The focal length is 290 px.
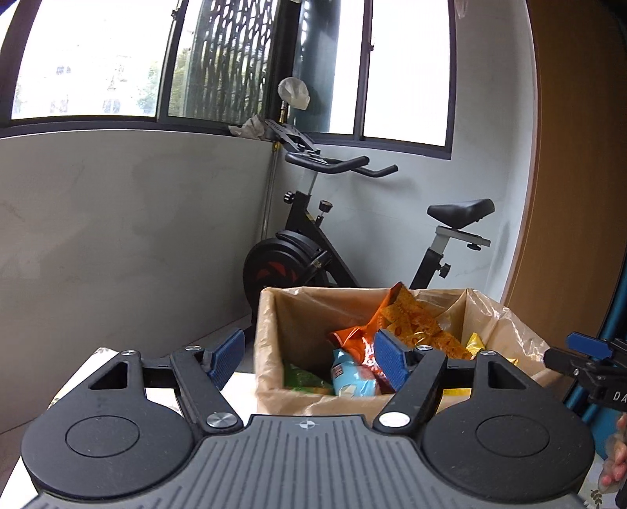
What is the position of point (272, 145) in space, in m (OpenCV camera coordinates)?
(-0.173, -0.548, 1.267)

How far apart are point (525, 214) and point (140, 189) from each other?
3.589 ft

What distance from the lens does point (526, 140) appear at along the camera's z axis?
2.441 ft

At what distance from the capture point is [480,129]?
37.71 inches

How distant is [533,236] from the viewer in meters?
0.503

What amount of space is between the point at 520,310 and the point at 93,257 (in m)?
1.193

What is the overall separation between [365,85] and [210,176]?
2.869ft

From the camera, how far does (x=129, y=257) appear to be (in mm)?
852

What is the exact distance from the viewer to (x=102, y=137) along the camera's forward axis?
665 mm

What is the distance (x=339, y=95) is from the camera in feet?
4.364

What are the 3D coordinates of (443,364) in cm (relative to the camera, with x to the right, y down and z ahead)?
(4.4, 3.3, 8.6)

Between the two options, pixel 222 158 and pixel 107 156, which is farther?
pixel 222 158

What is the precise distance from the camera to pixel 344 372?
26.8 cm

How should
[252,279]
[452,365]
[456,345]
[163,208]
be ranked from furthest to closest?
1. [252,279]
2. [163,208]
3. [456,345]
4. [452,365]

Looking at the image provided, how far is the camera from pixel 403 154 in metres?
1.195

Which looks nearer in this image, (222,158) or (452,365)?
(452,365)

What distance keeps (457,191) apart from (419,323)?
3.450 ft

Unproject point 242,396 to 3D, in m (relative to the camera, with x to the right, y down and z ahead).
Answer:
(-0.104, 0.202, 0.407)

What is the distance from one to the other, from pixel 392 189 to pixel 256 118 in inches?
27.89

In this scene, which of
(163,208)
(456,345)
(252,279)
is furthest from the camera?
(252,279)

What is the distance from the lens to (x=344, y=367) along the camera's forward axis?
0.901 ft

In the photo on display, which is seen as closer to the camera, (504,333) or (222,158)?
(504,333)

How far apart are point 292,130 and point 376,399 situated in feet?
3.542
